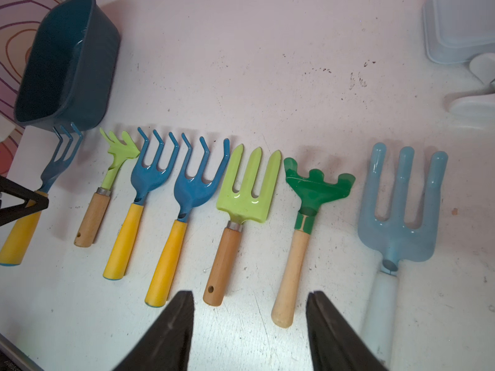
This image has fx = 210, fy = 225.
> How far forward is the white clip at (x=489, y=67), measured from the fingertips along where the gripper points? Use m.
Around 0.170 m to go.
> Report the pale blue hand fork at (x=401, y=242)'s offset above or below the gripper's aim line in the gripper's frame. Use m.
Go 0.048 m down.
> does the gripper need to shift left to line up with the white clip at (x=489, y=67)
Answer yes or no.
no
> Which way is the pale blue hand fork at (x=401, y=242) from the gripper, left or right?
Right, as far as I can tell.
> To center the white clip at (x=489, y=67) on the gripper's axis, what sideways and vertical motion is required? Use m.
It's 0.228 m right and 0.093 m up in the gripper's frame.
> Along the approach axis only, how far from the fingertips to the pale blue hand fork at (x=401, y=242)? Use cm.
Around 9.4 cm to go.
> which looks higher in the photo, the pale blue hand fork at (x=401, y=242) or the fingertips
The pale blue hand fork at (x=401, y=242) is higher in the photo.
